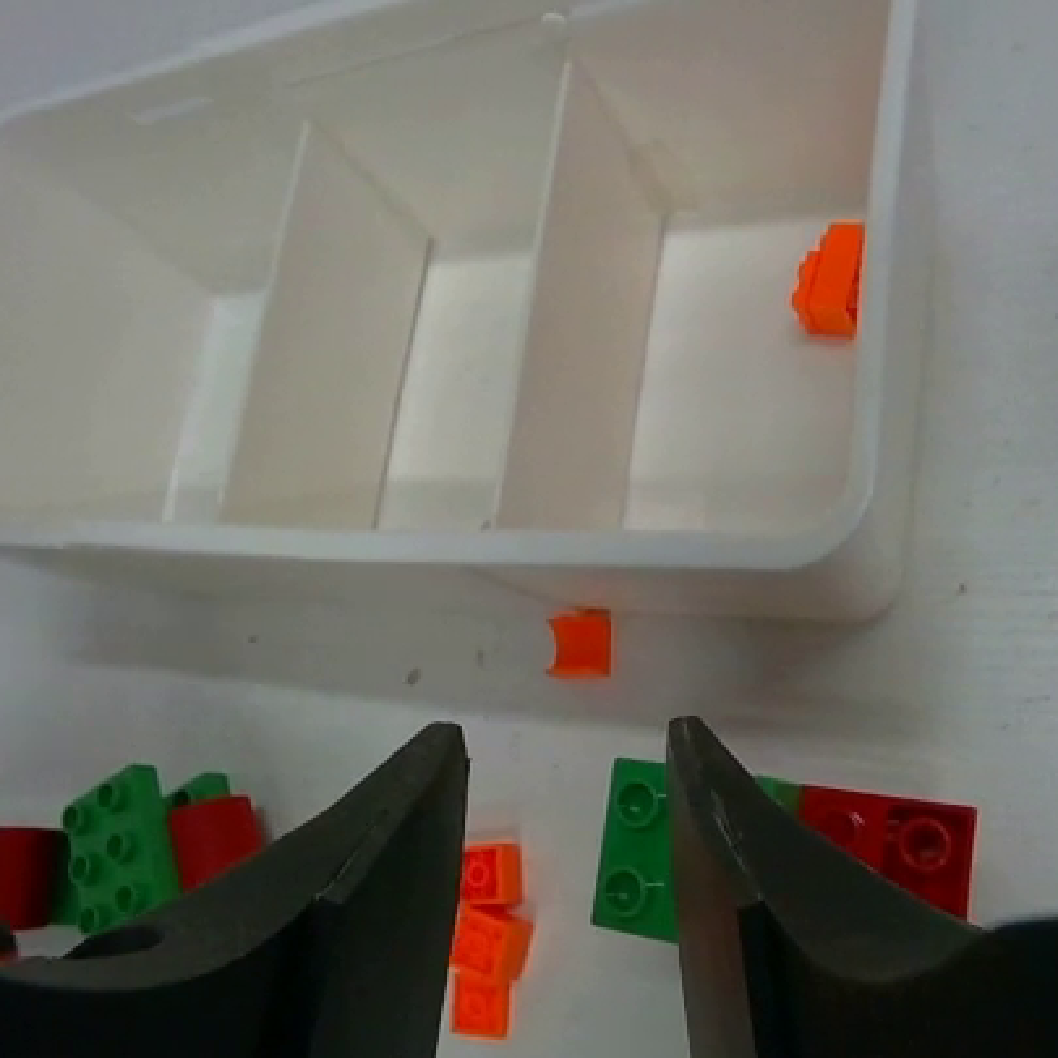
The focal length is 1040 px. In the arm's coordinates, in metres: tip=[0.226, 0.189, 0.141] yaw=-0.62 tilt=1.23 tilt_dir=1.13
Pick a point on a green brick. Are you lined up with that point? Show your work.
Green brick: pixel (121, 873)
Where the gripper would land if lowered straight down: (812, 819)
Offset right in the picture ≈ -0.195 m
Offset up in the picture ≈ -0.009 m
Picture right, in the arm's axes = (cos(yaw), sin(yaw)) = (cos(-0.62), sin(-0.62)) = (0.814, -0.581)
Picture up, in the arm's axes = (-sin(yaw), cos(yaw)) = (0.581, 0.814)
Move = offset right × picture right + offset up × picture up = -0.195 × (0.814, -0.581) + (-0.009) × (0.581, 0.814) = (-0.164, 0.106) m
Target = tip + move = (0.226, 0.189) + (-0.164, 0.106) = (0.062, 0.295) m
Length of the move = √((-0.164)² + 0.106²) = 0.195 m
Lined up (within 0.02 m)? 0.195 ≥ 0.02, so no
